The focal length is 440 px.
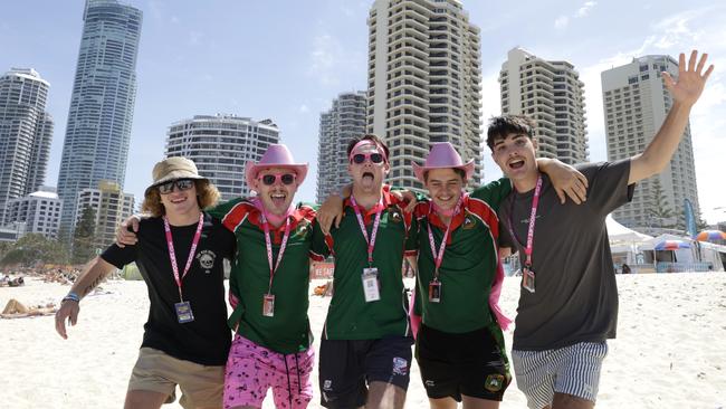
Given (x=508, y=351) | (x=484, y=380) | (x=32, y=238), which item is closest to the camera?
(x=484, y=380)

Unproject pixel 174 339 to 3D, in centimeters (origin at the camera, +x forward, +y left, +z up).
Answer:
(334, 142, -102)

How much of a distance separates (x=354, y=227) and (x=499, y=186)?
1261 mm

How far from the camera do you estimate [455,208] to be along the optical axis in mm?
3584

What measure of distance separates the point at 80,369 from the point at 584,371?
28.0ft

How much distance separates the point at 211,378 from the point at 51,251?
93.4m

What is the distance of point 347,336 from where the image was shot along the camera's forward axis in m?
3.12

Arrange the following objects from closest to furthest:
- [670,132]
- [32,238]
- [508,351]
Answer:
[670,132], [508,351], [32,238]

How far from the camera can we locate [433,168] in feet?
11.7

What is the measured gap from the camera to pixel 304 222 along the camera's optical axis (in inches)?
144

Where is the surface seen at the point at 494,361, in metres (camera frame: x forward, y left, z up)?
(3.30, -0.98, -1.17)

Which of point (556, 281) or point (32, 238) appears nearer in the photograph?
point (556, 281)

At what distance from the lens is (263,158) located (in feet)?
12.2

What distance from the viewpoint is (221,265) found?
3.65 m

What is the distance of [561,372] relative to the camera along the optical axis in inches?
112

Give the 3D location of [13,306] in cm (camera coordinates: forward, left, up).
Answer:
(1633, 1291, -378)

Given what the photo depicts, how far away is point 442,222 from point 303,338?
4.76 ft

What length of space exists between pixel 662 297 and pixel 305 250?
47.1 feet

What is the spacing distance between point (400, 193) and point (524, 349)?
59.7 inches

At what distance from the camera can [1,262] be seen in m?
77.7

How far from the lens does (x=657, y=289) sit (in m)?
15.7

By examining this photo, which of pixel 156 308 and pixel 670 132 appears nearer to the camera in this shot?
pixel 670 132

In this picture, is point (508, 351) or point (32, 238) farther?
point (32, 238)
